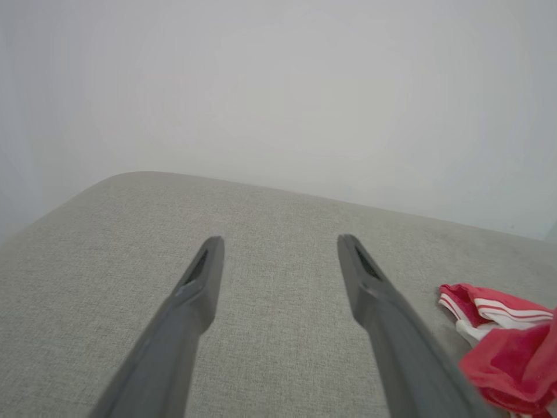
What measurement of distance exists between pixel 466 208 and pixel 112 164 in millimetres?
861

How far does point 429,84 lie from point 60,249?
66.7 centimetres

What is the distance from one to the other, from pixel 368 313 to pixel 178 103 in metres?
0.622

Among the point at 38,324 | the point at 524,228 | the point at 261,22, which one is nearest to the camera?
the point at 38,324

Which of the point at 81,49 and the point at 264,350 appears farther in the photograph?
the point at 81,49

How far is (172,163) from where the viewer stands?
0.660m

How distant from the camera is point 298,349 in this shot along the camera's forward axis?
9.27 inches

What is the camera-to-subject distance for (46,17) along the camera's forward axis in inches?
20.54

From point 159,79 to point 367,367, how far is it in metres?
0.611

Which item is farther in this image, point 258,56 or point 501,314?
point 258,56

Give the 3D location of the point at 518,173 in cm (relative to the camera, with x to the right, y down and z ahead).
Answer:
(56.9, -8.3, 65.0)

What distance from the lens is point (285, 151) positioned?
25.20 inches

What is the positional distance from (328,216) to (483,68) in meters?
0.456

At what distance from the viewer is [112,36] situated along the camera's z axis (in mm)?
538

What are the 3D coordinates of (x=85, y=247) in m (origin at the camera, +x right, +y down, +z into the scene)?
(-0.207, 0.041, 0.308)

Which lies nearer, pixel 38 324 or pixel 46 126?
pixel 38 324

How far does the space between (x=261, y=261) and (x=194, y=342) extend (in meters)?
0.243

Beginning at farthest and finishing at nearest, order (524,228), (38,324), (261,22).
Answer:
(524,228) → (261,22) → (38,324)

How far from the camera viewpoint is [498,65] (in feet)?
1.762

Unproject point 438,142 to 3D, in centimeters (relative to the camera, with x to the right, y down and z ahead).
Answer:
(35.5, -14.8, 62.0)

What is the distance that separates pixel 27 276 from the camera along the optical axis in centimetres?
26.1

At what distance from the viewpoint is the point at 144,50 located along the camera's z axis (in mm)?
550

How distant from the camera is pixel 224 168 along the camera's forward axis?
0.661 metres
